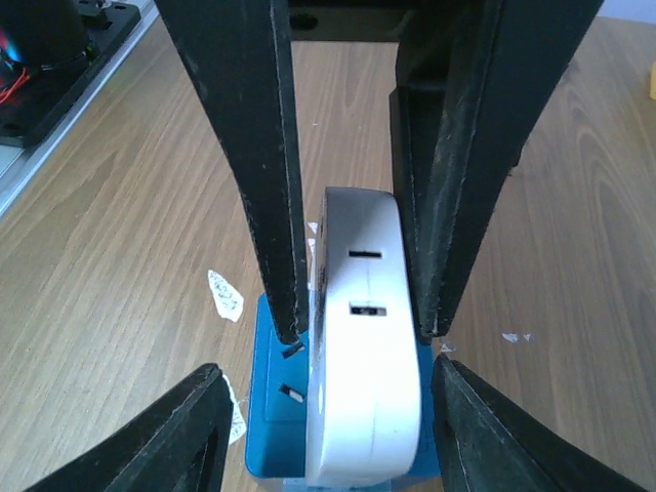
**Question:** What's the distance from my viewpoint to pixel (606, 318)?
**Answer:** The depth is 243 millimeters.

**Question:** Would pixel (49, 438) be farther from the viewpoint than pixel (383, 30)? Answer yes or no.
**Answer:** Yes.

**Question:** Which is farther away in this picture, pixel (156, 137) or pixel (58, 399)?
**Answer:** Pixel (156, 137), it's more distant.

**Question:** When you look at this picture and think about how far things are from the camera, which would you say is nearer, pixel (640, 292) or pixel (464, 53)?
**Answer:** Pixel (464, 53) sits closer.

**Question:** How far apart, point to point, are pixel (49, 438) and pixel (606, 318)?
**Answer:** 308 millimeters

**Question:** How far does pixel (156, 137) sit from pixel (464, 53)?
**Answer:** Looks like 287 millimeters.

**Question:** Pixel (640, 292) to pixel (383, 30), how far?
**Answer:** Just about 255 millimeters.

